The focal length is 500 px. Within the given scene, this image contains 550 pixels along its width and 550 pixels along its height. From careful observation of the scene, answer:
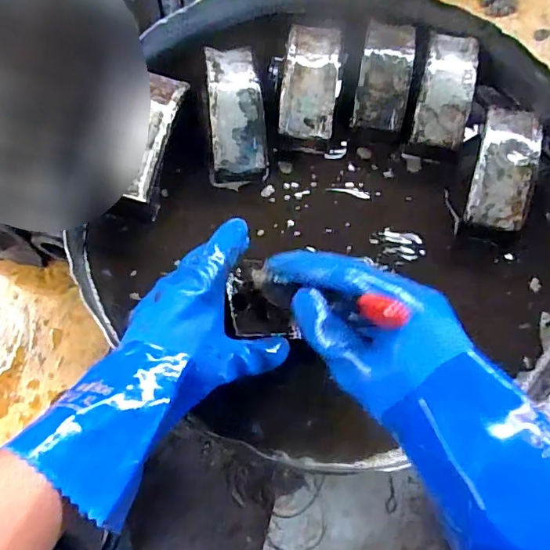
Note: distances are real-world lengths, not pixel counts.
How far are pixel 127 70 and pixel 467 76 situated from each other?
15.23 inches

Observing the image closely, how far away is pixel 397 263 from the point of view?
1.828ft

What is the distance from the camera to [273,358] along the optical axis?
0.446 meters

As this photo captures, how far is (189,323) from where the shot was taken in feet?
1.290

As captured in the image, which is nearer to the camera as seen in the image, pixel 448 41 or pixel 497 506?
pixel 497 506

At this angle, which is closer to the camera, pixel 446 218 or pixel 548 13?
pixel 446 218

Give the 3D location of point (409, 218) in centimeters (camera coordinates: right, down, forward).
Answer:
(15.5, -6.5, 57.9)

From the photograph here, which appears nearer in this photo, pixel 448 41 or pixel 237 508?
pixel 448 41

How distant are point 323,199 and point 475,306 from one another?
0.206 m

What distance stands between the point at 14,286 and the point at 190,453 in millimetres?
453

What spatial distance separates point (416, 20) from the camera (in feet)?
2.050

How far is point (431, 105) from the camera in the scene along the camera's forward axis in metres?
0.572

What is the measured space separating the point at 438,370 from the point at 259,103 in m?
0.384

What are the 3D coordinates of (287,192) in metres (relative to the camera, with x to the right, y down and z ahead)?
(0.015, -0.096, 0.583)

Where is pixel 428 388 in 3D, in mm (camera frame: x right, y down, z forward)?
(91, 68, 297)

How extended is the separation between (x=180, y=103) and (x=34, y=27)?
0.336 meters

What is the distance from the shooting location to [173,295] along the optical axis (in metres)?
0.403

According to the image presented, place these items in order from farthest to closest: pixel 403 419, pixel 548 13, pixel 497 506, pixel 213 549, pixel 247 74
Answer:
1. pixel 548 13
2. pixel 213 549
3. pixel 247 74
4. pixel 403 419
5. pixel 497 506

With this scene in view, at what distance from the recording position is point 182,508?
761 millimetres

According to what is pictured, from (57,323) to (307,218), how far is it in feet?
1.841

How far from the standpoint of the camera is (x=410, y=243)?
0.565 metres

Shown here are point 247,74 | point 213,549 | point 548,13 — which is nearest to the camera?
point 247,74

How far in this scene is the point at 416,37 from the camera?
1.971 feet
